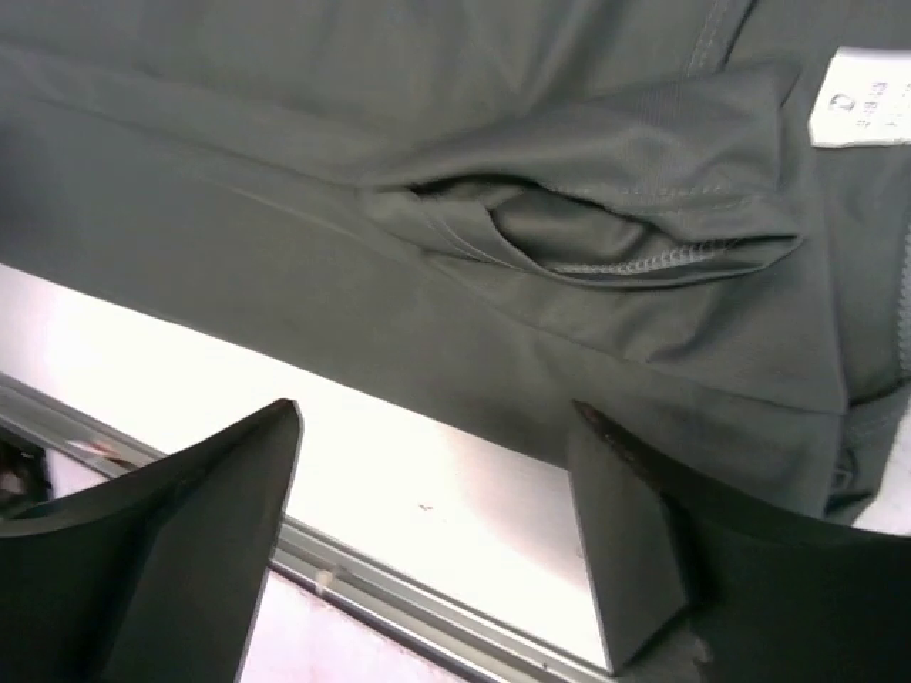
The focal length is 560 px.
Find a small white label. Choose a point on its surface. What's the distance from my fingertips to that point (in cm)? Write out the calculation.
Where the fingertips would meet: at (432, 412), depth ≈ 14.9 cm
Small white label: at (861, 110), depth ≈ 16.0 cm
Forward = object depth − fingertip depth = 16.0 − 14.9 = 1.1 cm
Right of the fingertips ≈ 12.4 cm
Down from the fingertips ≈ -8.6 cm
Straight-line distance = √(forward² + right² + down²) = √(1.1² + 12.4² + (-8.6)²) = 15.1 cm
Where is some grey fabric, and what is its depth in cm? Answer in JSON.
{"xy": [486, 212], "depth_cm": 22.0}
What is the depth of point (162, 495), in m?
0.081
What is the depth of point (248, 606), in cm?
11.2
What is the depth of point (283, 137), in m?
0.256
